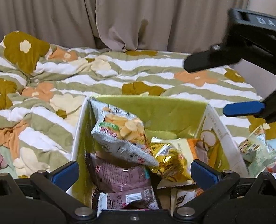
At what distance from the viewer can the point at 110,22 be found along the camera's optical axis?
3.707ft

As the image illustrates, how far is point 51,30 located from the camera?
113.8cm

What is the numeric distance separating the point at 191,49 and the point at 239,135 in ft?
3.12

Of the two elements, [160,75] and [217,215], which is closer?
[217,215]

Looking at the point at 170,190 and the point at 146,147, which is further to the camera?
the point at 170,190

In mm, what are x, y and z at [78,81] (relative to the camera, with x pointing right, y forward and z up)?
(-318, 886, 166)

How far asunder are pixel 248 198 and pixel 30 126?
70.6cm

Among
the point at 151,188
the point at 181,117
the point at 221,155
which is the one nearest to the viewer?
the point at 151,188

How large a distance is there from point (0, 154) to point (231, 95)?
1200 millimetres

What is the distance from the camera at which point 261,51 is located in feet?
0.34

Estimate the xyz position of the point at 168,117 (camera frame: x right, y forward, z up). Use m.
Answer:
(0.063, 0.355, -0.011)

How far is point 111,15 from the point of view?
1093 mm

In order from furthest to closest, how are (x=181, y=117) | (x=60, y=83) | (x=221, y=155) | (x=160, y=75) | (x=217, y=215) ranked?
(x=160, y=75) → (x=60, y=83) → (x=181, y=117) → (x=221, y=155) → (x=217, y=215)

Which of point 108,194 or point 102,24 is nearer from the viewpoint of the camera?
point 108,194

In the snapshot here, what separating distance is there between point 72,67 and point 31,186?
944mm

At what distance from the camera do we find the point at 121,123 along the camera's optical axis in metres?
0.24

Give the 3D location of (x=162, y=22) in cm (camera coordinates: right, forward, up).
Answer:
(18.9, 120.1, 68.7)

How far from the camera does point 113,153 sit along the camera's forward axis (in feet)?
0.79

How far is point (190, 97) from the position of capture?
2.774ft

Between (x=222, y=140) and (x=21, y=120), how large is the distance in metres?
0.70

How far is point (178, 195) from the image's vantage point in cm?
27.9

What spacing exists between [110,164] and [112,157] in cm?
1.1

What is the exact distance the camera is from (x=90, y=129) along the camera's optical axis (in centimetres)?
29.6
